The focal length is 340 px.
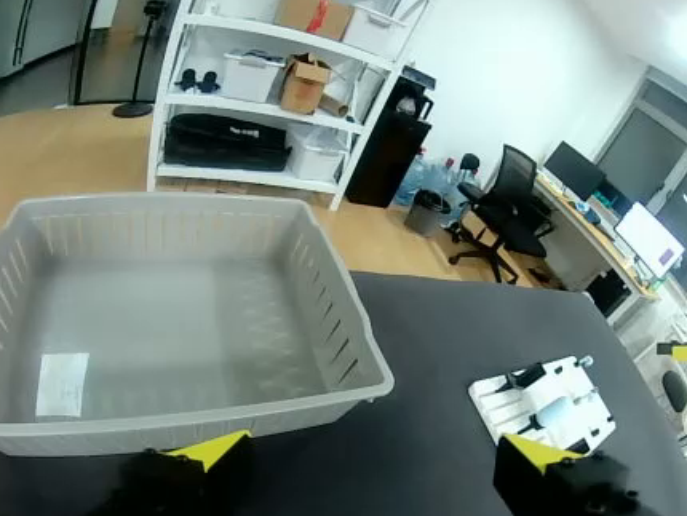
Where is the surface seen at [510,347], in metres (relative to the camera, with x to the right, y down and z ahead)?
(0.243, 0.125, 0.434)

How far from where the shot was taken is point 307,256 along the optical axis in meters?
0.35

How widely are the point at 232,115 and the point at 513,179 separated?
178.3 cm

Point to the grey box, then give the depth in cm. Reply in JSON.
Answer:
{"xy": [334, 315], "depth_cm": 29.4}

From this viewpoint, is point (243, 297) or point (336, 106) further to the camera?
point (336, 106)

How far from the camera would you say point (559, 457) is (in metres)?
0.06

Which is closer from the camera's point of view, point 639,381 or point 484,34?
point 639,381

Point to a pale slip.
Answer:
(64,384)

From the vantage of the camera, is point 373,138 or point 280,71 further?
point 373,138

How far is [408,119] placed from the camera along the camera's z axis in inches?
76.01

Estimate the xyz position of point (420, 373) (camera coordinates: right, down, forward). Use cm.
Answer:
(8.2, 12.2, 33.7)

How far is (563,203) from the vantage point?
192.2 cm

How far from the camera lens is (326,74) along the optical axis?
1.45 meters

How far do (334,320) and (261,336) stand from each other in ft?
0.25

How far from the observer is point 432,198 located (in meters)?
2.22

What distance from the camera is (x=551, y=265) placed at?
2412 millimetres

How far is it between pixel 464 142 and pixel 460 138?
0.183 feet

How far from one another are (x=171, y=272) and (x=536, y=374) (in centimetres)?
44.5

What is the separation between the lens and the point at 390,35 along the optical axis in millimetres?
1447
